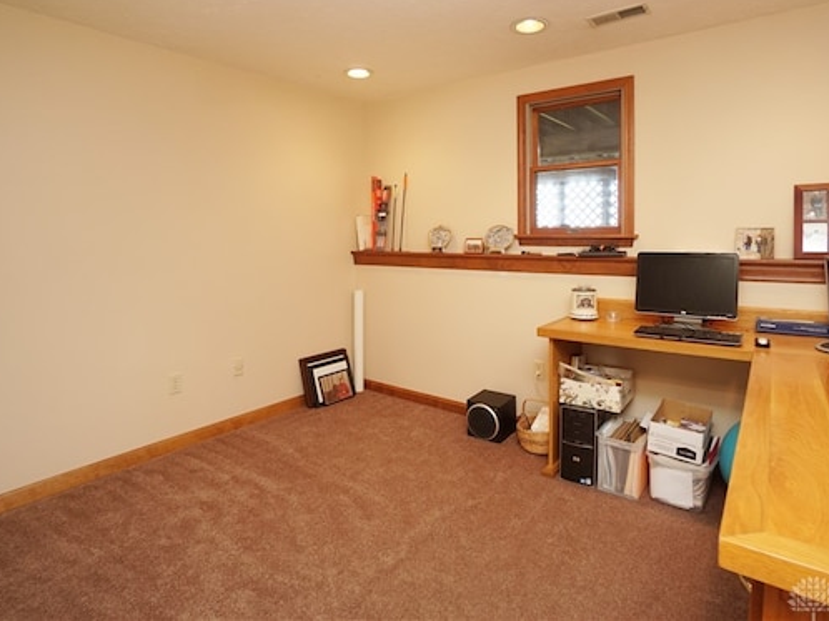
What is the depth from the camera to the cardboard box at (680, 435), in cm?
222.9
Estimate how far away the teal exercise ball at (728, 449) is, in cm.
226.2
